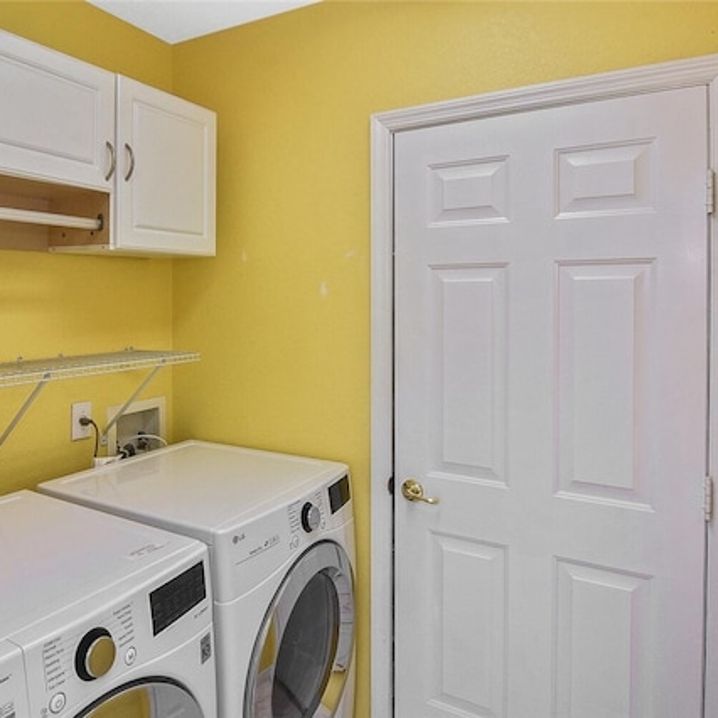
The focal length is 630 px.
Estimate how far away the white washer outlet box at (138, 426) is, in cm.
236.9
